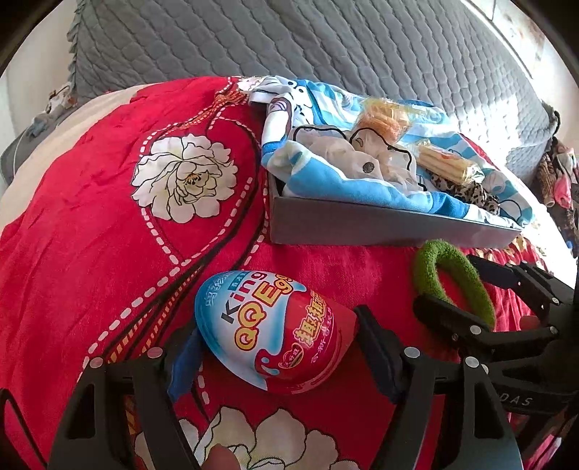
Say the depth of the point at column 350, row 353. Report lengths in inches.
About 4.1 inches from the camera.
What is the depth value of the point at column 283, row 357? Report lengths in inches.
2.9 inches from the camera.
From this vantage point, how far off is the point at column 379, row 389? Report lengths in inches.
Approximately 2.8 inches.
Work out which of the point at column 178, row 183 and the point at column 248, row 422 is closer to the camera.
the point at column 248, row 422
Let me know the depth of the point at column 176, row 391. Report lengths in inches.
It's 2.4 inches away.
